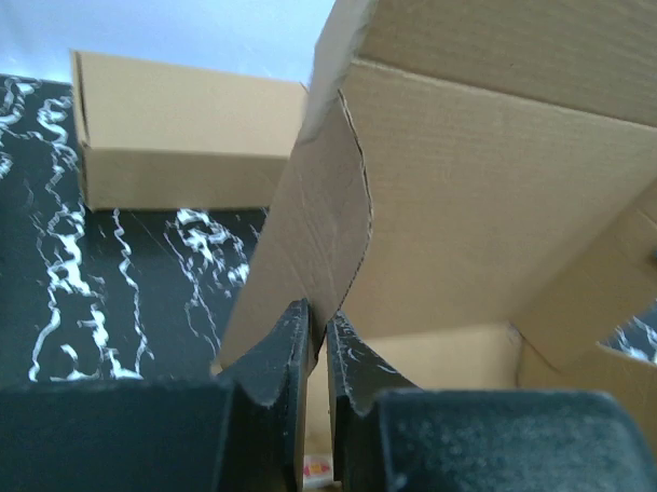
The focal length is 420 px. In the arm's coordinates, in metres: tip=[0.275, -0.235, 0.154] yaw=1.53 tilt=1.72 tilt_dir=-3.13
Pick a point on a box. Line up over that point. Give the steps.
Box: pixel (174, 137)
Going straight down, the gripper lands at: (243, 479)
Offset right in the image ≈ -0.111 m
Offset up in the image ≈ 0.243 m
Image right, in the arm's axes = (cos(yaw), sin(yaw)) = (cos(1.53), sin(1.53)) = (0.041, 0.999)
Image up, in the arm's axes = (-sin(yaw), cos(yaw)) = (-0.999, 0.041)
Move = offset right · image right + offset up · image up = -0.111 · (0.041, 0.999) + 0.243 · (-0.999, 0.041) = (-0.247, -0.101) m
New position = tip + move = (0.275, -0.235) + (-0.247, -0.101) = (0.028, -0.336) m
Distance to move = √((-0.247)² + (-0.101)²) = 0.267 m
Lined up before the move (within 0.02 m)? 0.267 ≥ 0.02, so no
